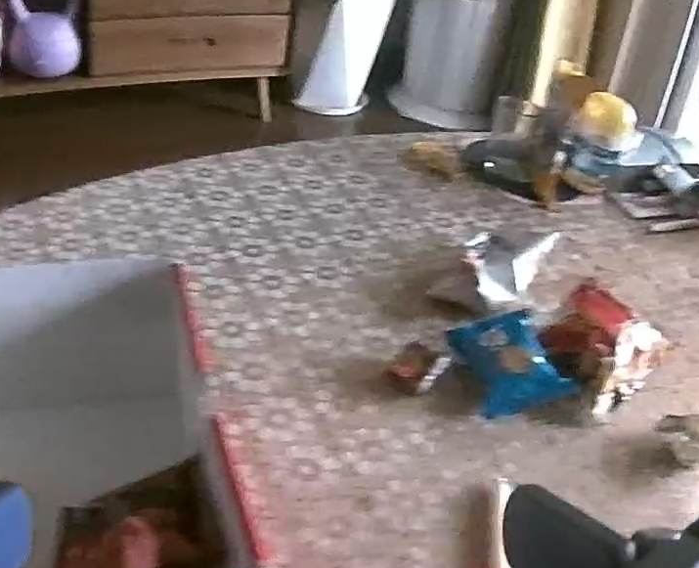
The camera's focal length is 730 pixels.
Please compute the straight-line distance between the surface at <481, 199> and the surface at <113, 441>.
0.470 m.
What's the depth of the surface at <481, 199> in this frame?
0.755 m.
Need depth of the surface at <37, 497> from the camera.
0.385 m.
